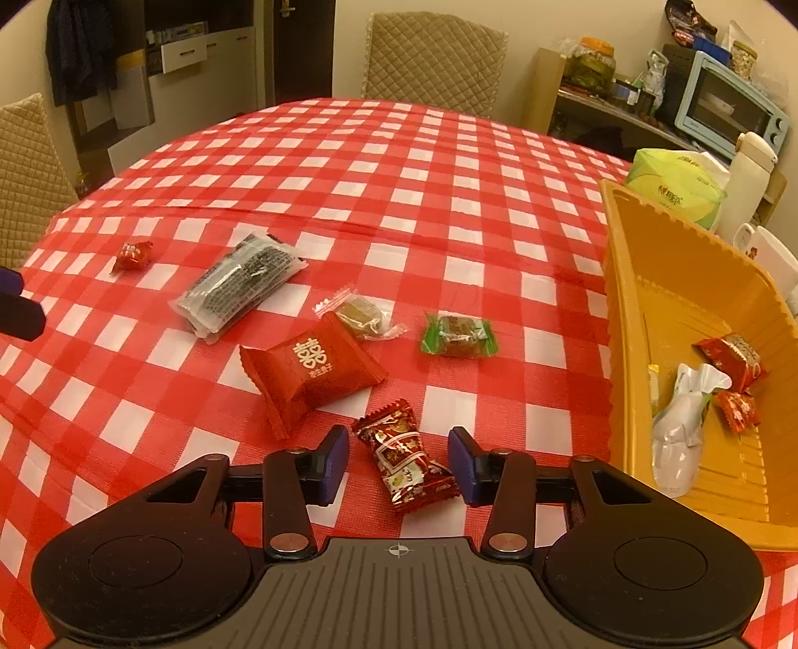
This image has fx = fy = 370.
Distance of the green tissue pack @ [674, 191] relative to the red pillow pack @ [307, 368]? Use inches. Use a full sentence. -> In the real scene, the red pillow pack @ [307, 368] and the green tissue pack @ [674, 191] are separated by 18.1 in, point to point.
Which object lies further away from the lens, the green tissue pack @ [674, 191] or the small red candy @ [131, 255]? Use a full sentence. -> Looking at the green tissue pack @ [674, 191] and the small red candy @ [131, 255], the one further back is the green tissue pack.
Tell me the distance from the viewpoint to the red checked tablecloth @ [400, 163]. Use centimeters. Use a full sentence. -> The distance between the lens and the red checked tablecloth @ [400, 163] is 37.7 cm.
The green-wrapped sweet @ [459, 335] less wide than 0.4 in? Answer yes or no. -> No
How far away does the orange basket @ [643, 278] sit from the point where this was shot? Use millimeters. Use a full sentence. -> Relative to the camera, the orange basket @ [643, 278] sits at a depth of 276 mm.
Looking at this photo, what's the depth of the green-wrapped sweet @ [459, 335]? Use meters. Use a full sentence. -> The estimated depth of the green-wrapped sweet @ [459, 335] from the camera is 0.202 m.
